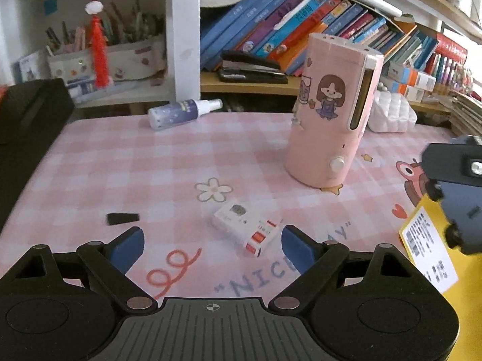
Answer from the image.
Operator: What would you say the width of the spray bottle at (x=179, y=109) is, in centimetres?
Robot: The span of the spray bottle at (x=179, y=109) from edge to edge is 3.4 centimetres.
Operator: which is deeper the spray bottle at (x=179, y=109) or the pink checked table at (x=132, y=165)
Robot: For the spray bottle at (x=179, y=109) versus the pink checked table at (x=132, y=165), the deeper object is the spray bottle.
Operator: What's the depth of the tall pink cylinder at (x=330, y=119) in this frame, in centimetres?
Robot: In this image, the depth of the tall pink cylinder at (x=330, y=119) is roughly 22.3 centimetres.
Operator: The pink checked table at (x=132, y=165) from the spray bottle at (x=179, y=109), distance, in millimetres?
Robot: The direct distance between the pink checked table at (x=132, y=165) and the spray bottle at (x=179, y=109) works out to 114 millimetres.
